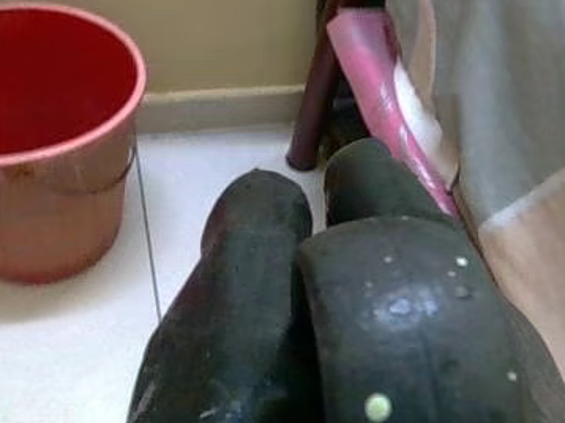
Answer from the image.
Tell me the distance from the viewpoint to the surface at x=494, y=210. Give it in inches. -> 20.8
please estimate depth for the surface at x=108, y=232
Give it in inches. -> 33.6
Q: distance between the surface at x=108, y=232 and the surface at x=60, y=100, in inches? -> 7.5
